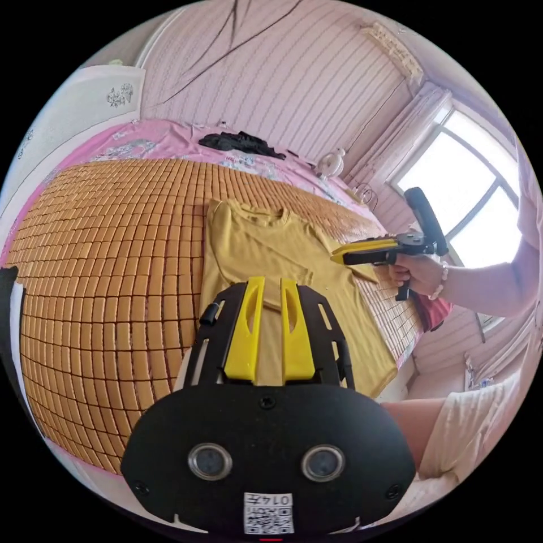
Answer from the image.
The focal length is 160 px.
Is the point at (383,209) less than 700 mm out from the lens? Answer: no
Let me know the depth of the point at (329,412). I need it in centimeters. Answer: 4.2 cm
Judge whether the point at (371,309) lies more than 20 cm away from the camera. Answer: yes
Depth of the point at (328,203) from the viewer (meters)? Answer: 0.834 m
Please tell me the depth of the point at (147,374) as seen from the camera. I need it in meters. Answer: 0.150 m
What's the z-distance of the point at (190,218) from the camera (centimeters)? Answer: 33.0 cm
